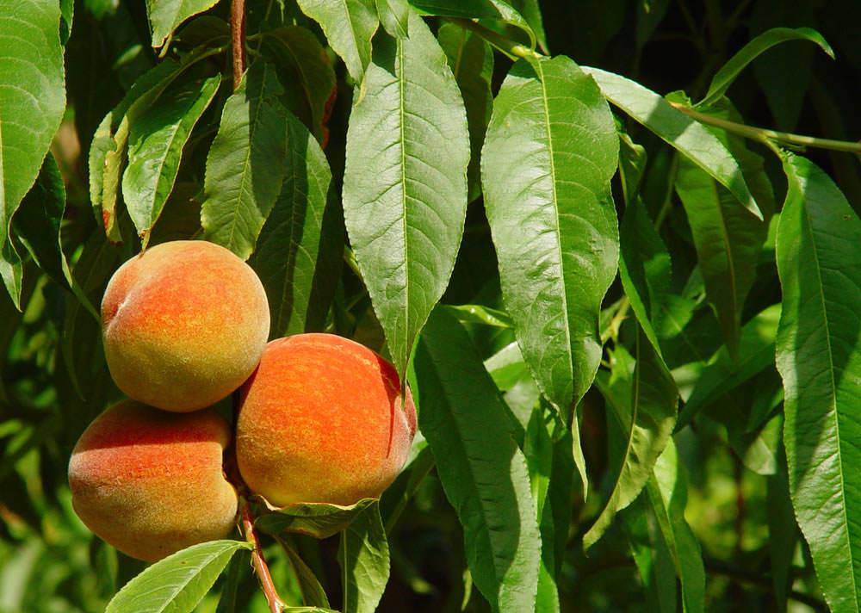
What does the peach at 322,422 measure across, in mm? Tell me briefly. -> It measures about 64mm.
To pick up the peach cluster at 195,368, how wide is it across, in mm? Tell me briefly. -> 118mm or so.
